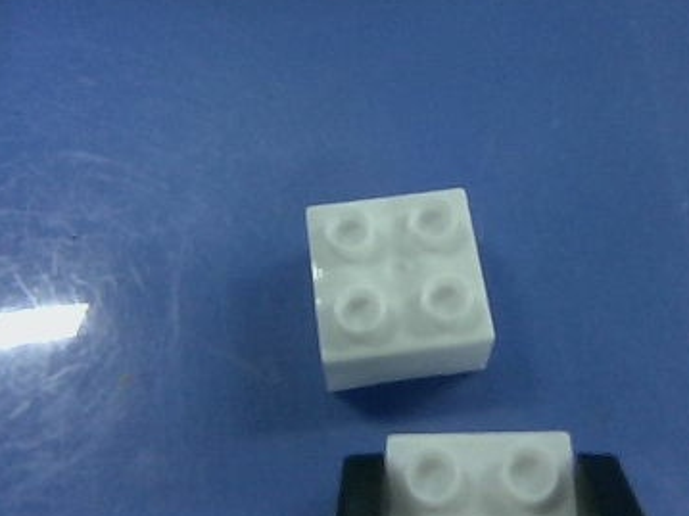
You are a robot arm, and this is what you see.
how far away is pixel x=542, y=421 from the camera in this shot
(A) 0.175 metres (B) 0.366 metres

(A) 0.175 metres

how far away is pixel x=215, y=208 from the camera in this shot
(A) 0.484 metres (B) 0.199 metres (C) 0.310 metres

(B) 0.199 metres

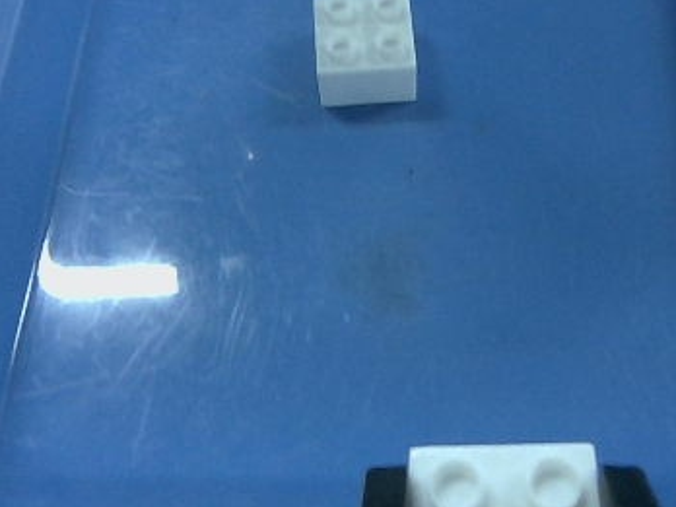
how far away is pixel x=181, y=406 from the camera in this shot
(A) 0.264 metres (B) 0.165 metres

(A) 0.264 metres

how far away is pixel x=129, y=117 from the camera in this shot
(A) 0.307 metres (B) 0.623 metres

(A) 0.307 metres

